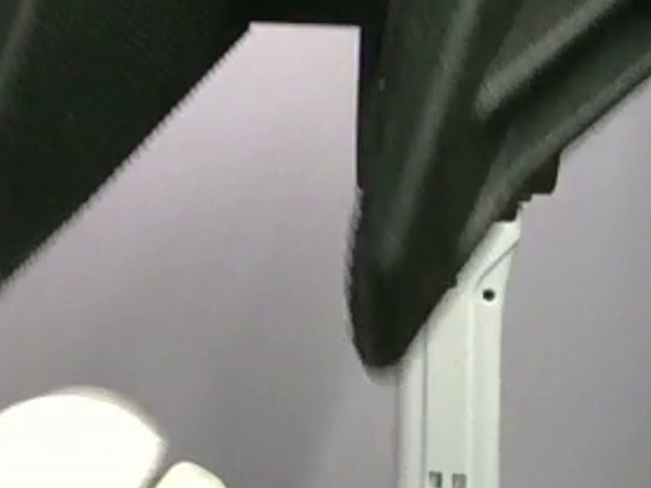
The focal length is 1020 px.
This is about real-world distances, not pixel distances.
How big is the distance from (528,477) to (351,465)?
0.454 ft

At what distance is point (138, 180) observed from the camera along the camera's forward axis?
0.783 meters

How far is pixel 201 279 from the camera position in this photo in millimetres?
803

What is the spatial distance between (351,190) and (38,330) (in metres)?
0.274

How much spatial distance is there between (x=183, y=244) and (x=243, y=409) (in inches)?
5.65

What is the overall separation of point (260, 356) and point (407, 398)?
0.341m

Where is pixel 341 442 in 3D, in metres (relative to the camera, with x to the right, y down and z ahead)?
(0.009, 0.157, 0.839)

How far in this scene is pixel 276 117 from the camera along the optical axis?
0.777 meters

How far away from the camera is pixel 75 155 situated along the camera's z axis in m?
0.104

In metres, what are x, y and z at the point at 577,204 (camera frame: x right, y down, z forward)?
(0.184, -0.032, 0.807)

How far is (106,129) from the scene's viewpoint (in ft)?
0.353

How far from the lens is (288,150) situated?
78.4 centimetres

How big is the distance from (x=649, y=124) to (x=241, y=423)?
385 mm

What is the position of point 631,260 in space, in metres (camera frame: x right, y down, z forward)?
(0.225, 0.010, 0.820)

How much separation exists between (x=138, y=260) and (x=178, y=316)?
0.055m

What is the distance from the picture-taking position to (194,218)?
0.792 meters

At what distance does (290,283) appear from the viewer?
2.649 ft

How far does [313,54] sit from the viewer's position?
0.768 metres
